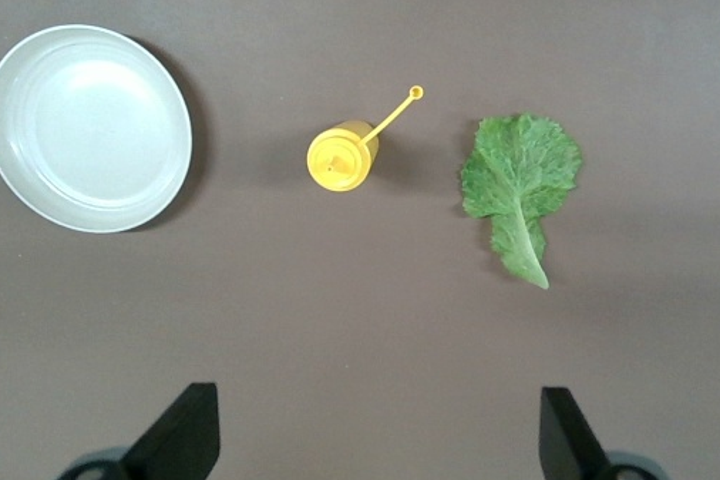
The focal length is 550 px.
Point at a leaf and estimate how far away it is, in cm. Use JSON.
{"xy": [522, 164], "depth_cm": 53.8}
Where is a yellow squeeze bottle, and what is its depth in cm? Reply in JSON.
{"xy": [342, 153], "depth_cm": 40.1}
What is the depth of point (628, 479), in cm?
10.4
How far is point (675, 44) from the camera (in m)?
0.533
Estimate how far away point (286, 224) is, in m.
0.568
